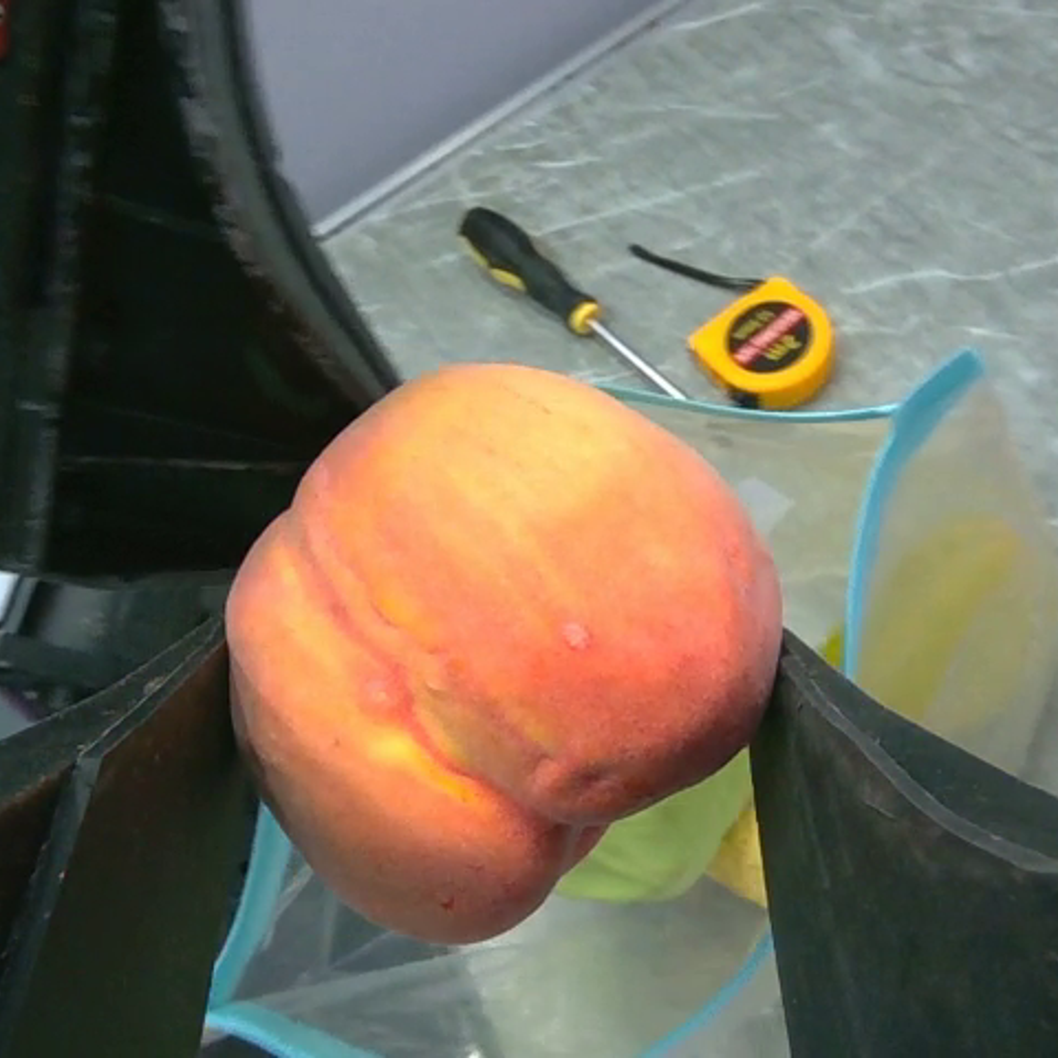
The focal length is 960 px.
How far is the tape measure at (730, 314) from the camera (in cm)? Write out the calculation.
Real span: about 5.3 cm
Edge pixels: (692, 353), (767, 278)
Span in pixels = sqrt((767 - 692)^2 + (353 - 278)^2) = 106 px
Distance from the camera = focal length * real span / span in pixels = 960 * 5.3 / 106 = 48.0 cm
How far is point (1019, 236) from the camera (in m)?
0.447
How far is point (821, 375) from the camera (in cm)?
43.7
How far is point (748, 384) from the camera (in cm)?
43.7
